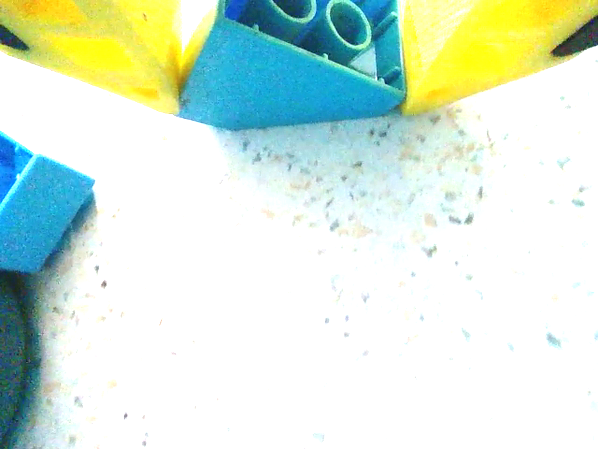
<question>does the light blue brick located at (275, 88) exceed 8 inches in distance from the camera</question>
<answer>Nope</answer>
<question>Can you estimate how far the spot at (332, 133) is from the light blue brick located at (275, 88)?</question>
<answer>0.8 inches</answer>
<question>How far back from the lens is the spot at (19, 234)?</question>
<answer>3.7 inches</answer>
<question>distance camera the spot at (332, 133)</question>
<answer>3.8 inches</answer>
